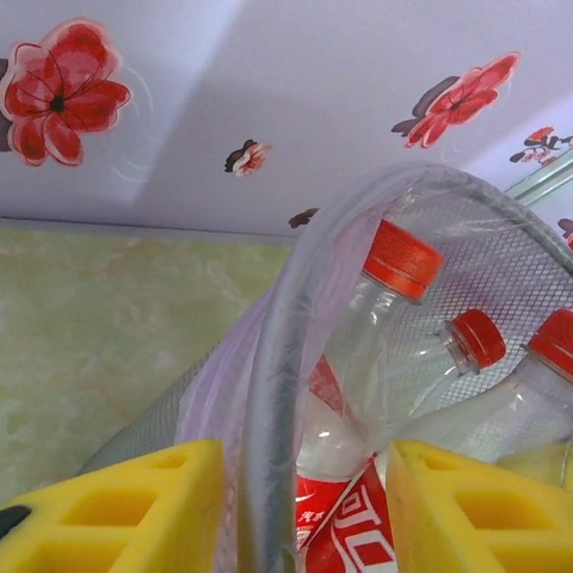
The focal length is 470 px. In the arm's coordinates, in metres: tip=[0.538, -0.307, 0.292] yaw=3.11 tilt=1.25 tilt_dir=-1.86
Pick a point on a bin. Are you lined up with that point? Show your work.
Bin: at (264, 394)
Spot straight below the gripper: (21, 560)
Error right in the picture: about -0.016 m, after correcting for the viewing angle (in raw pixels, the point is right of the landing spot)
Error up in the picture: about 0.000 m
Picture right, in the arm's axes = (cos(yaw), sin(yaw)) = (cos(3.11), sin(3.11)) = (-1.000, 0.032)
Picture up, in the arm's axes = (-sin(yaw), cos(yaw)) = (-0.032, -1.000)
Move = error right * picture right + error up * picture up = -0.016 * (-1.000, 0.032) + 0.000 * (-0.032, -1.000) = (0.016, -0.001) m
New position = tip + move = (0.538, -0.307) + (0.016, -0.001) = (0.554, -0.308) m
Length of the move = sqrt(0.016^2 + (-0.001)^2) = 0.016 m
Lined up (within 0.02 m)? 0.016 < 0.02, so yes
